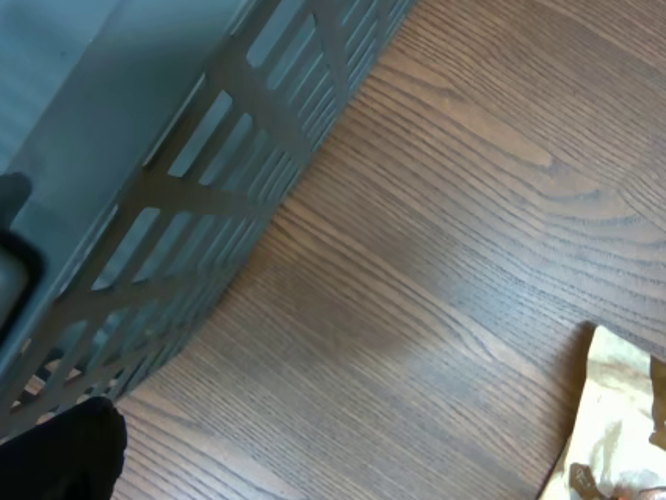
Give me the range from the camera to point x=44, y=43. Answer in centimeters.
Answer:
about 36 cm
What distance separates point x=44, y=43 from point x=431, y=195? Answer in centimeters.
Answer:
about 27 cm
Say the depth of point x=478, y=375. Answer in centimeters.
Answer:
about 33 cm
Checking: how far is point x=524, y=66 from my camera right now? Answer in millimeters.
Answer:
about 330 mm
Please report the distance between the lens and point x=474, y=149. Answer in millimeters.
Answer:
about 333 mm
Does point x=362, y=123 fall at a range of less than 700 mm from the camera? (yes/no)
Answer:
yes
